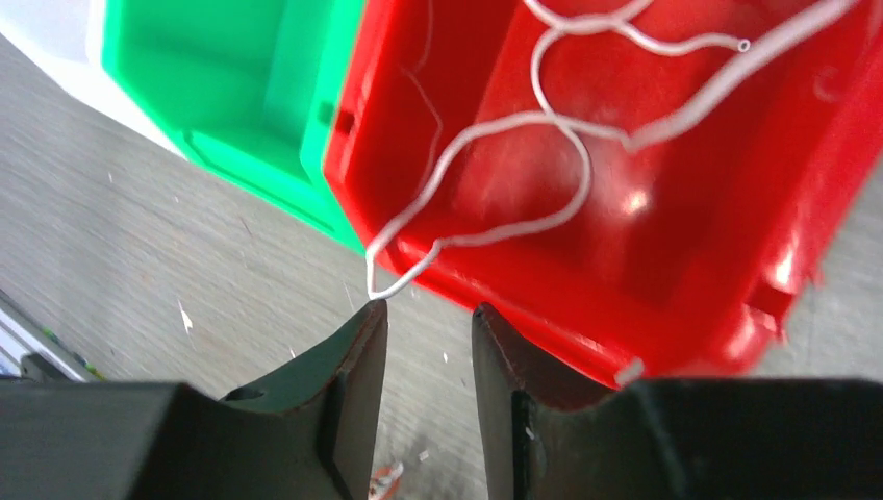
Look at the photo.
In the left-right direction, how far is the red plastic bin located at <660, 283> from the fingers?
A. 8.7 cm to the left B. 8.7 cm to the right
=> B. 8.7 cm to the right
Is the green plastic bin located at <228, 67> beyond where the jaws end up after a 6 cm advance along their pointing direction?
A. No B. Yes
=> B. Yes
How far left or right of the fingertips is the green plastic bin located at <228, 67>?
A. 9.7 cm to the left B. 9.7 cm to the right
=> A. 9.7 cm to the left
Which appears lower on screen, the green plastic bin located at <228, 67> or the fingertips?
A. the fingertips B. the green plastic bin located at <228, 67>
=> A. the fingertips
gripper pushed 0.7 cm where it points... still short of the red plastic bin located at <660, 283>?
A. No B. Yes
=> B. Yes
